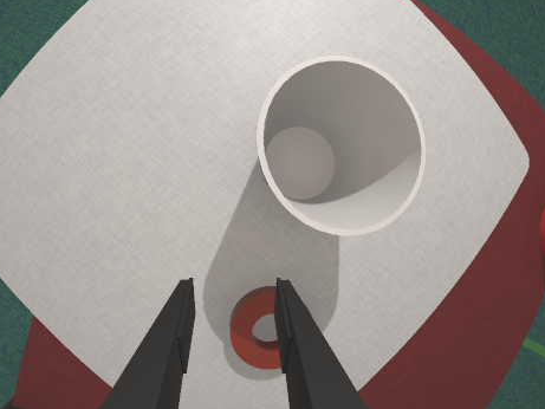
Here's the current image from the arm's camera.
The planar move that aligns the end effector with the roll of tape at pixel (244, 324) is 0.8 centimetres right and 9.8 centimetres down.
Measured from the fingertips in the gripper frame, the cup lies 7.9 centimetres right, 2.8 centimetres up and 14.3 centimetres forward.
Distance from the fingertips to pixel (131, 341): 18.4 centimetres.
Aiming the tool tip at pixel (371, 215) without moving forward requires 7.2 centimetres right and 0.8 centimetres up.
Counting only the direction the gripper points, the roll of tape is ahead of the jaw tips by 9.6 centimetres.
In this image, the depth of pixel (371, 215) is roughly 16.5 centimetres.
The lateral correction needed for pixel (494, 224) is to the right.
